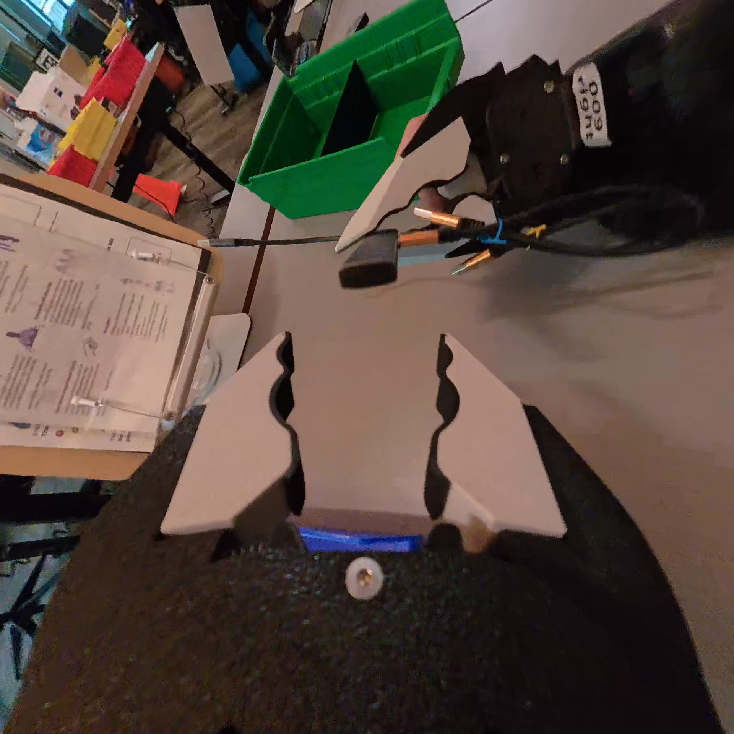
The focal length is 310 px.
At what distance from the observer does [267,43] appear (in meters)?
0.68

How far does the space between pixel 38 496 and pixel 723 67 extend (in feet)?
3.25

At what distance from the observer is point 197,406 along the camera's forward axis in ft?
0.30

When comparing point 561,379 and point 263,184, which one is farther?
point 263,184

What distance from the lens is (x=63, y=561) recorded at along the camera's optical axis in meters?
1.98

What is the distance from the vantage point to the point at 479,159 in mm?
198

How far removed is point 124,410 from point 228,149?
3228 millimetres

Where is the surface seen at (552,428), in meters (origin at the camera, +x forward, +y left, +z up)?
(0.084, -0.051, -0.017)

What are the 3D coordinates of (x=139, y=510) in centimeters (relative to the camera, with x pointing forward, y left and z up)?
(6.4, 4.7, -3.0)

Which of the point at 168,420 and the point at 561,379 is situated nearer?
the point at 561,379

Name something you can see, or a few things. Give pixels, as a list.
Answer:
- cables (595, 234)

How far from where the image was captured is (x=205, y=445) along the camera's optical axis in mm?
78

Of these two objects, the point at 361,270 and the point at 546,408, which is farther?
the point at 546,408

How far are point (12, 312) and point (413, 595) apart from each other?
1.598ft

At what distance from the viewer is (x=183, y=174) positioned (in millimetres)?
3148

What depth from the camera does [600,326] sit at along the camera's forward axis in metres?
0.26

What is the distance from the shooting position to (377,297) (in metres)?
0.40

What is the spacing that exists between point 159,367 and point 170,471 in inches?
14.83
